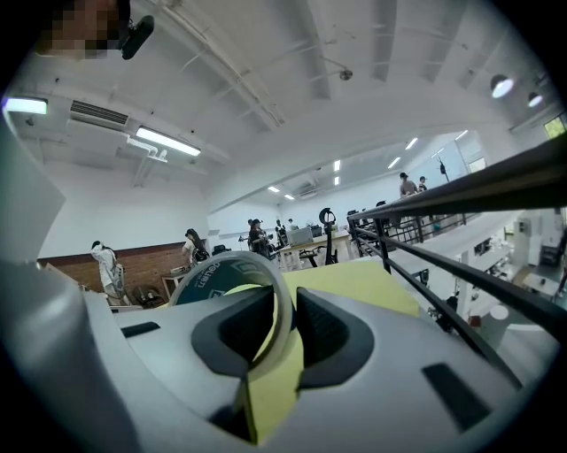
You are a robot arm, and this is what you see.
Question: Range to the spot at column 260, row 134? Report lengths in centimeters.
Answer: 284.5cm

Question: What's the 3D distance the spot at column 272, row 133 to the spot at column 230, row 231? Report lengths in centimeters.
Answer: 325.6cm

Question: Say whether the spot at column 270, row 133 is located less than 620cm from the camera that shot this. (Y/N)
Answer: Y

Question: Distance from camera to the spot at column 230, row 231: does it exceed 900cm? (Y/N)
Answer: N

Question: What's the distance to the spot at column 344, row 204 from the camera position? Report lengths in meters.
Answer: 5.188m

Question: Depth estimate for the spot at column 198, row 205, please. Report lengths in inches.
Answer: 135.4in

